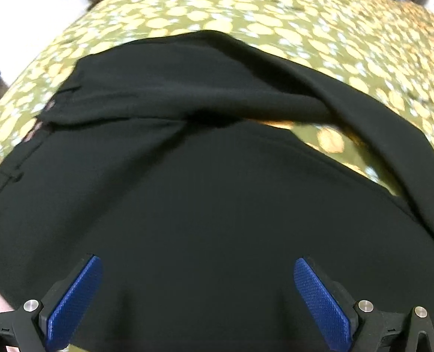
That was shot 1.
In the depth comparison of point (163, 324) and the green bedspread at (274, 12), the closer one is point (163, 324).
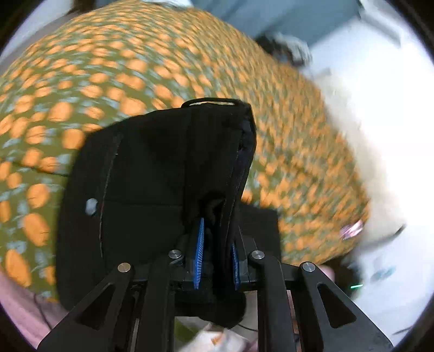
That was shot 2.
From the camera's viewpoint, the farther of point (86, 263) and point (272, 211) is point (272, 211).
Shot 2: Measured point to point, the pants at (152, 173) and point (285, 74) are 157.1cm apart.
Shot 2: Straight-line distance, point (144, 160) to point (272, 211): 32.0cm.
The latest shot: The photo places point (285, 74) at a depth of 120.2cm.
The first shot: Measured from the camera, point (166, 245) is 16.2cm away.
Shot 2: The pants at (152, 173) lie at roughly 17.6cm from the camera.
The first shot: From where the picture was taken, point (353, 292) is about 14.8cm away.
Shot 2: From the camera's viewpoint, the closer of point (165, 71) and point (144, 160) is point (144, 160).
